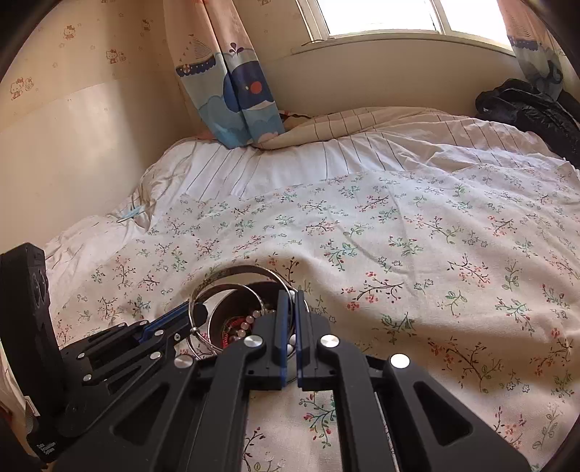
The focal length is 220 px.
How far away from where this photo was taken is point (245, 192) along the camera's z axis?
60.6 cm

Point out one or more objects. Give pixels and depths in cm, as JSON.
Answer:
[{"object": "tin", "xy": [222, 311], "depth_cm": 21.1}]

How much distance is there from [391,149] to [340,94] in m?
0.482

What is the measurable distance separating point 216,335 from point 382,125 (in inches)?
30.33

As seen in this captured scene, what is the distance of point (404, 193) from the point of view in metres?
0.343

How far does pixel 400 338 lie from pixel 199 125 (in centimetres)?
129.1

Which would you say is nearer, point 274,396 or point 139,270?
point 274,396

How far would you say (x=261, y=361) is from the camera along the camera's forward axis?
0.073 m

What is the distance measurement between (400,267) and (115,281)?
48.6 centimetres

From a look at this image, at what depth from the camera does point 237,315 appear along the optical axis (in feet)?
0.715

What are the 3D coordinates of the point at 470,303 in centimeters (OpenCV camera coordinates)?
(16.3, 5.4, 14.8)

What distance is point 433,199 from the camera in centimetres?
29.9

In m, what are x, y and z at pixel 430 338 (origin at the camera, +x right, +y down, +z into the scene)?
(0.120, 0.082, 0.153)

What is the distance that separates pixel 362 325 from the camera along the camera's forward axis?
19.2 cm

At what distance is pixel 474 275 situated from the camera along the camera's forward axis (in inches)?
6.84

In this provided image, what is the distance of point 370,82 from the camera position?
73.1 cm

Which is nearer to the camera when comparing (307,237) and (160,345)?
(160,345)

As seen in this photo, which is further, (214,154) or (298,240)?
(214,154)
